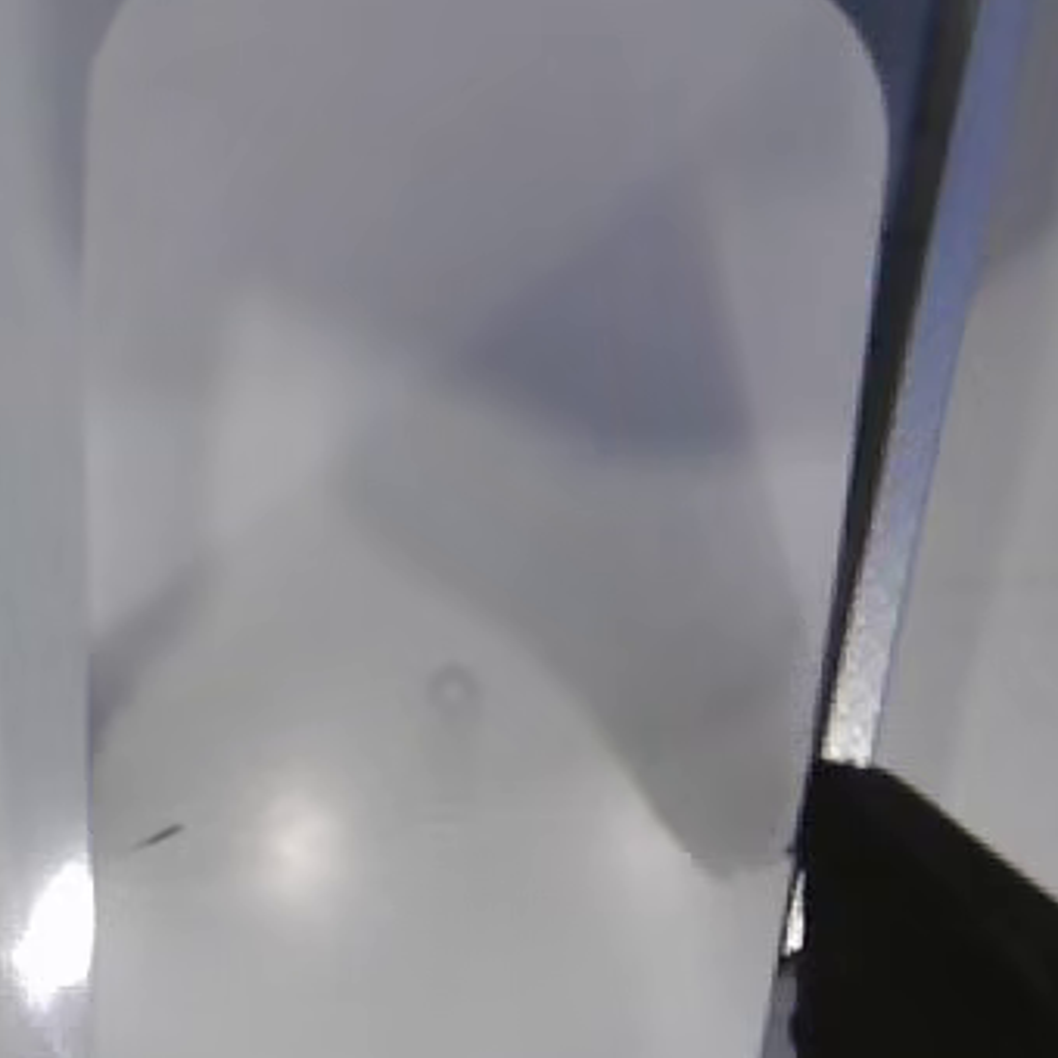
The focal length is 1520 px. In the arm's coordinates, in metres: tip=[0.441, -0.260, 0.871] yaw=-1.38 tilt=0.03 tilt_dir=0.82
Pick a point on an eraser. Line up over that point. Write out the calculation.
Eraser: at (471, 608)
Spot straight below the gripper: (384, 808)
Offset right in the picture ≈ 0.007 m
Offset up in the picture ≈ 0.018 m
Picture right, in the arm's axes = (cos(yaw), sin(yaw)) = (cos(-1.38), sin(-1.38)) = (0.190, -0.982)
Picture up, in the arm's axes = (-sin(yaw), cos(yaw)) = (0.982, 0.190)
Move = offset right * picture right + offset up * picture up = 0.007 * (0.190, -0.982) + 0.018 * (0.982, 0.190) = (0.019, -0.003) m
New position = tip + move = (0.441, -0.260) + (0.019, -0.003) = (0.460, -0.263) m
Distance to move = sqrt(0.019^2 + (-0.003)^2) = 0.019 m
Lined up before moving (within 0.02 m)? 0.019 < 0.02, so yes
